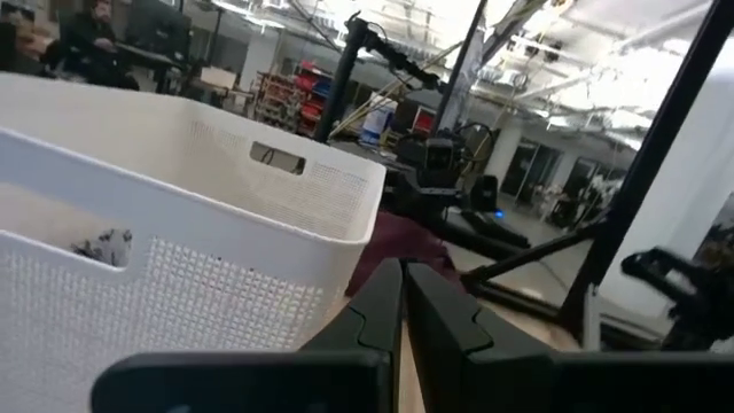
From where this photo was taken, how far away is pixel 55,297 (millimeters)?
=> 184
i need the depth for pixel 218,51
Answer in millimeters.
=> 4349
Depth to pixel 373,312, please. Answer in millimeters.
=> 71
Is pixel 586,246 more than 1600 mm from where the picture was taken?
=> No
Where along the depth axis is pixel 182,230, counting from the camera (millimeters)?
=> 170
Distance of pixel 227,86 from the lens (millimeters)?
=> 3880
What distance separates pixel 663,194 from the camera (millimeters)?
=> 3118
